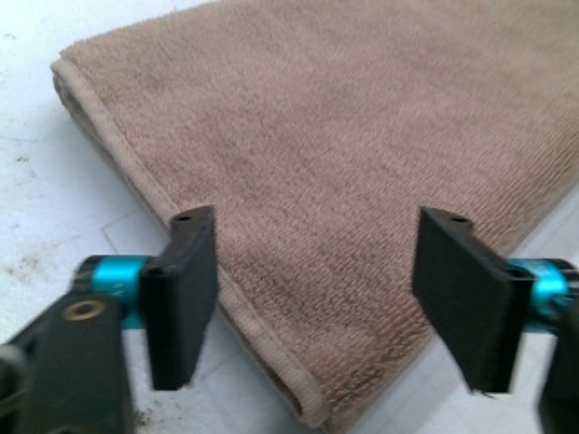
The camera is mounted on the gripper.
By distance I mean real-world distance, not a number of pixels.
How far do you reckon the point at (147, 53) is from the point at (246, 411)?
16.0 centimetres.
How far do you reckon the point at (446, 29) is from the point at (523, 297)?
21.8 centimetres.
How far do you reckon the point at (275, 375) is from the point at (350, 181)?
8.0 centimetres.
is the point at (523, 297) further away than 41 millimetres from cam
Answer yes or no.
Yes.
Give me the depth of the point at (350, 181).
15.9 centimetres.
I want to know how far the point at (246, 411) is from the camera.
12.3 centimetres.
